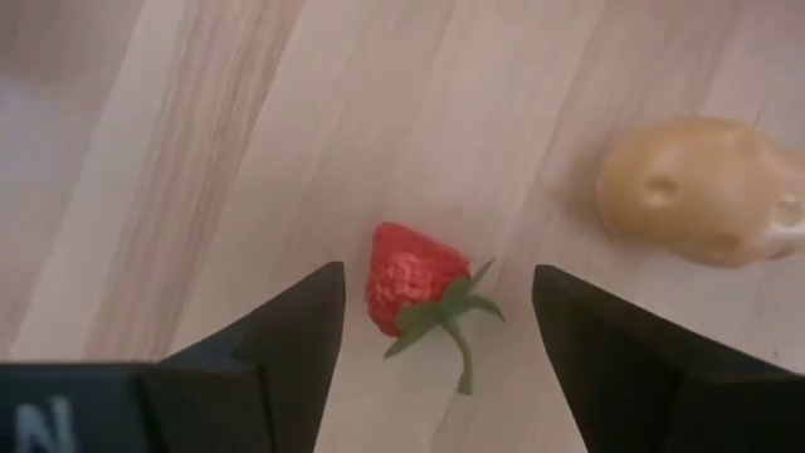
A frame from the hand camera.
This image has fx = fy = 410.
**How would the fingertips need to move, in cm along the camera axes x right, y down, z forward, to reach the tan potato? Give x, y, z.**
7.0, -2.8, 0.1

